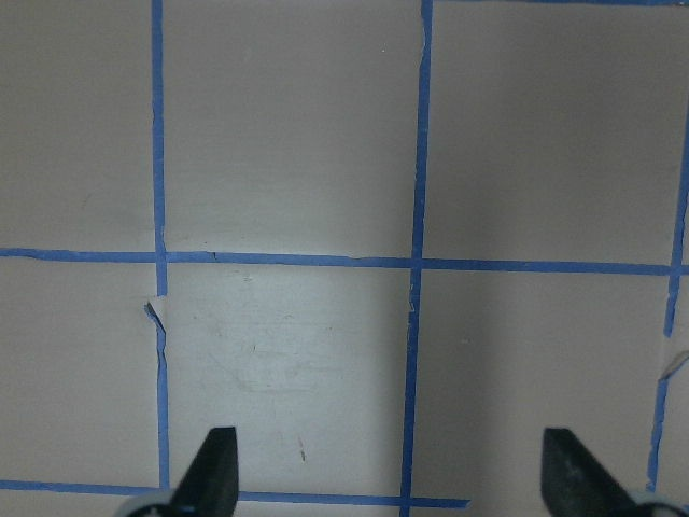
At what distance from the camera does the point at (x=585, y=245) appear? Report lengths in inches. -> 18.3 inches
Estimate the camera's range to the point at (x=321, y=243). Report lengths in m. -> 0.469 meters
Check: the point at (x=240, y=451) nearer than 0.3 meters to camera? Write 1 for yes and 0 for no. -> 0
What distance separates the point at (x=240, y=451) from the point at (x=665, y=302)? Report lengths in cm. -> 43.4 centimeters
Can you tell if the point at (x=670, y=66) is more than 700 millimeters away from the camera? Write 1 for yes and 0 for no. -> 0
